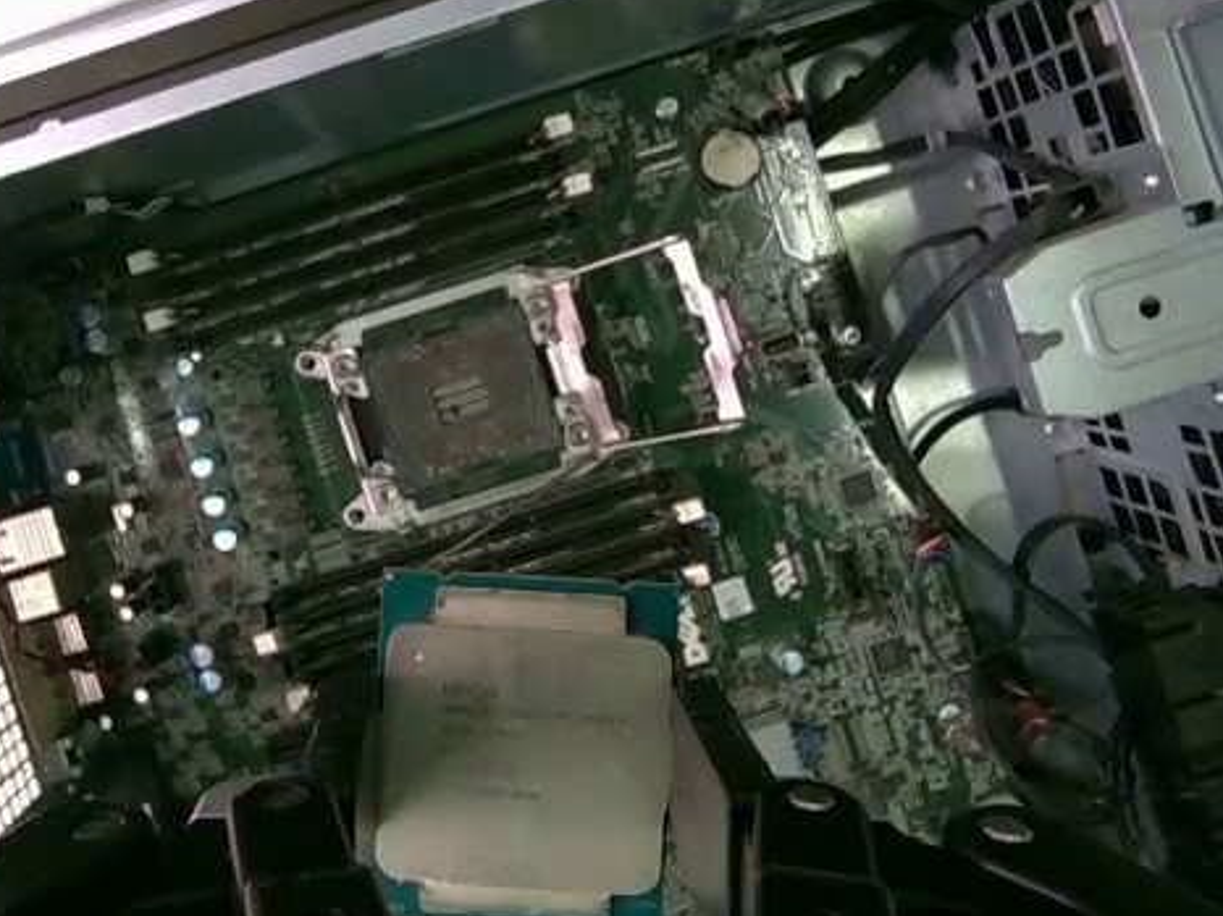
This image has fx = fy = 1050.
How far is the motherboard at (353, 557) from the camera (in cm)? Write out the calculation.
Physical size ≈ 29.1 cm
Opposite edges: (27, 638), (858, 433)
Size in pixels = √((858 - 27)² + (638 - 433)²) = 856 px
Depth = focal length · physical size / size in pixels = 1050 · 29.1 / 856 = 35.7 cm
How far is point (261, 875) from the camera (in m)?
0.093
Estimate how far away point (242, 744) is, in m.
0.362
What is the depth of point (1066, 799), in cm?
35.4
